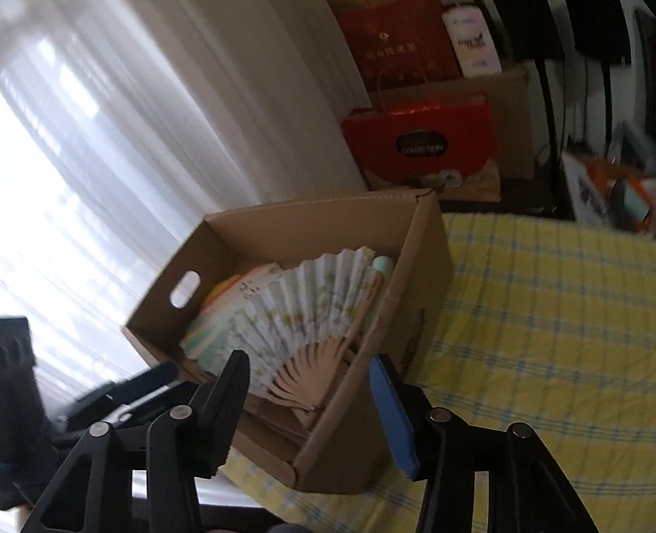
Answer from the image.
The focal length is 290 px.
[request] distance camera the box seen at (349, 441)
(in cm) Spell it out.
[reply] fifteen centimetres
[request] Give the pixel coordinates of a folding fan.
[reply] (297, 309)
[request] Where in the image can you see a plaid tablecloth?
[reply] (552, 346)
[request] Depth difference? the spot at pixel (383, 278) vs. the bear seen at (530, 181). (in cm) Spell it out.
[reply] bear not visible
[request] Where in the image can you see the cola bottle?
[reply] cola bottle not found
